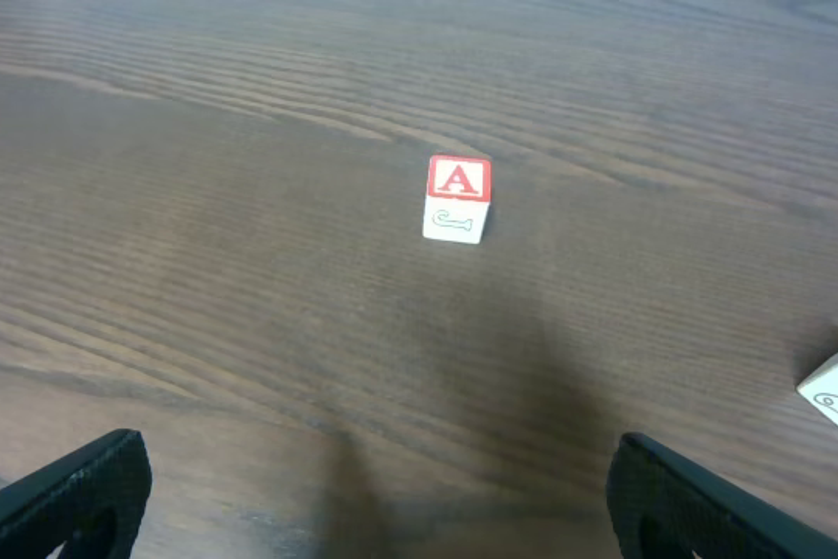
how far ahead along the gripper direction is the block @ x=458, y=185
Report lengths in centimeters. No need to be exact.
Looks like 16 centimeters.
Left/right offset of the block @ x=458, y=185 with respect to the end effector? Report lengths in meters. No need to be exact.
I'd say 0.04 meters right.
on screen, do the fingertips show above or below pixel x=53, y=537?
In the picture, the fingertips are above pixel x=53, y=537.
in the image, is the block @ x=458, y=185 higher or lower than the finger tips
The block @ x=458, y=185 is higher in the image.
